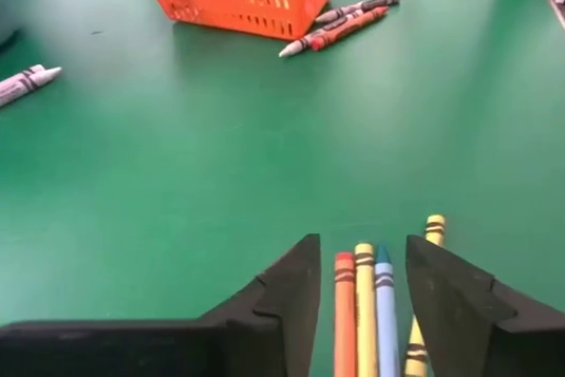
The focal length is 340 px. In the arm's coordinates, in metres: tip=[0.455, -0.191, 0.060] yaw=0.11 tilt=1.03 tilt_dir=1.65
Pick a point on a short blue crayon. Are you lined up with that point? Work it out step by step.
Short blue crayon: at (388, 338)
Going straight down, the gripper lands at: (351, 307)
Gap right in the image ≈ 0.015 m
Gap up in the image ≈ -0.014 m
Image right, in the arm's axes = (cos(yaw), sin(yaw)) = (cos(0.11), sin(0.11)) = (0.994, 0.110)
Image up, in the arm's axes = (-sin(yaw), cos(yaw)) = (-0.110, 0.994)
Move = gap right × image right + gap up × image up = 0.015 × (0.994, 0.110) + (-0.014) × (-0.110, 0.994) = (0.016, -0.012) m
New position = tip + move = (0.455, -0.191) + (0.016, -0.012) = (0.471, -0.203) m
Length of the move = √(0.016² + (-0.012)²) = 0.02000 m
Lined up (within 0.02 m)? 0.02000 ≥ 0.02, so no
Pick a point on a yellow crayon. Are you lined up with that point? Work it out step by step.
Yellow crayon: at (364, 256)
Going straight down, the gripper lands at: (351, 307)
Gap right in the image ≈ 0.007 m
Gap up in the image ≈ 0.023 m
Image right, in the arm's axes = (cos(yaw), sin(yaw)) = (cos(0.11), sin(0.11)) = (0.994, 0.110)
Image up, in the arm's axes = (-sin(yaw), cos(yaw)) = (-0.110, 0.994)
Move = gap right × image right + gap up × image up = 0.007 × (0.994, 0.110) + 0.023 × (-0.110, 0.994) = (0.004, 0.024) m
New position = tip + move = (0.455, -0.191) + (0.004, 0.024) = (0.459, -0.167) m
Length of the move = √(0.004² + 0.024²) = 0.024 m
Lined up (within 0.02 m)? 0.024 ≥ 0.02, so no
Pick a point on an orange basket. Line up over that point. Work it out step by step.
Orange basket: at (278, 17)
Going straight down, the gripper lands at: (351, 307)
Gap right in the image ≈ -0.052 m
Gap up in the image ≈ 0.218 m
Image right, in the arm's axes = (cos(yaw), sin(yaw)) = (cos(0.11), sin(0.11)) = (0.994, 0.110)
Image up, in the arm's axes = (-sin(yaw), cos(yaw)) = (-0.110, 0.994)
Move = gap right × image right + gap up × image up = -0.052 × (0.994, 0.110) + 0.218 × (-0.110, 0.994) = (-0.076, 0.211) m
New position = tip + move = (0.455, -0.191) + (-0.076, 0.211) = (0.379, 0.020) m
Length of the move = √((-0.076)² + 0.211²) = 0.224 m
Lined up before the move (within 0.02 m)? 0.224 ≥ 0.02, so no
